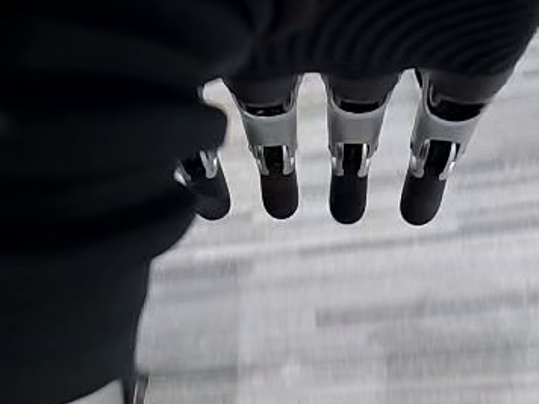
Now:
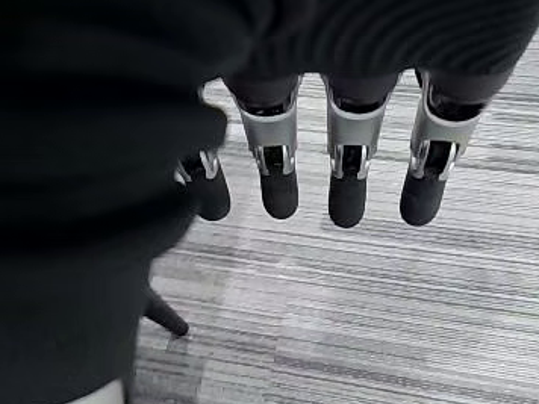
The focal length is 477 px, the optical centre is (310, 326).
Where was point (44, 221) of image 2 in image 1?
on the gripper
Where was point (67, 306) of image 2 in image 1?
on the gripper
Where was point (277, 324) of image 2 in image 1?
out of view
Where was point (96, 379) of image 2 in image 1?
on the gripper
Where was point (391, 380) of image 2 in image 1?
out of view
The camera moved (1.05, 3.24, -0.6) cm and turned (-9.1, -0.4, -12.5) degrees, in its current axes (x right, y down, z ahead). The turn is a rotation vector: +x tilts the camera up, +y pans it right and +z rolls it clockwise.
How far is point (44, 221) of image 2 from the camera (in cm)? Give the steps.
In image 1: it moves with the camera, so can't triangulate
Depth: about 5.1 cm
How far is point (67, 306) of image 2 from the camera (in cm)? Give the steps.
In image 1: it moves with the camera, so can't triangulate
Depth: about 5.8 cm
